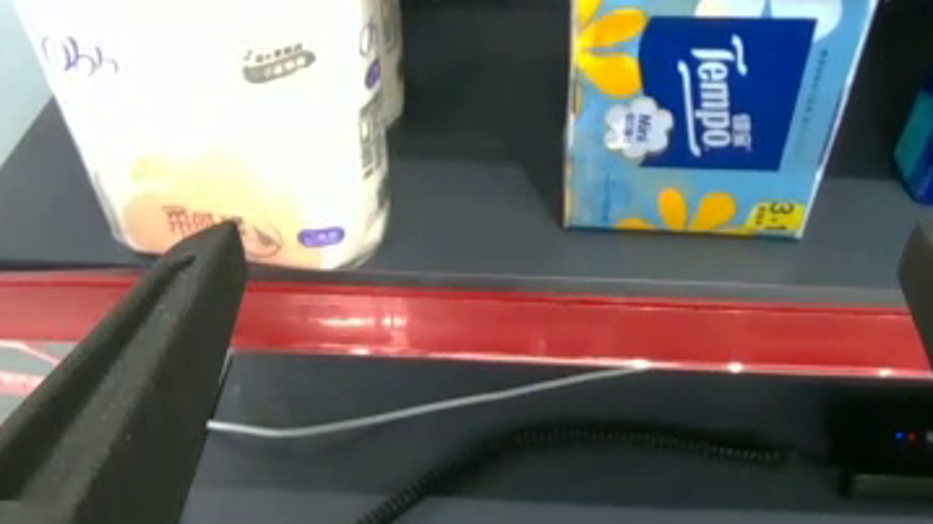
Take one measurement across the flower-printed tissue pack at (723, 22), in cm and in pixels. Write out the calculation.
Real size ≈ 13.1 cm
Opposite edges: (574, 19), (869, 25)
Size in the image = √((869 − 574)² + (25 − 19)²) = 295 px
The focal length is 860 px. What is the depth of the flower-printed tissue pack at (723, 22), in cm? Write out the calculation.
Distance from the camera = focal length × real size / size in the image = 860 × 13.1 / 295 = 38.2 cm
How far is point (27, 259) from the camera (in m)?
0.48
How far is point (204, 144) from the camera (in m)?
0.42
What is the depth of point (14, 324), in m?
0.49
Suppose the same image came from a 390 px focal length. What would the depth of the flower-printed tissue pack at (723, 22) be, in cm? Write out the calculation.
Distance from the camera = focal length × real size / size in the image = 390 × 13.1 / 295 = 17.3 cm
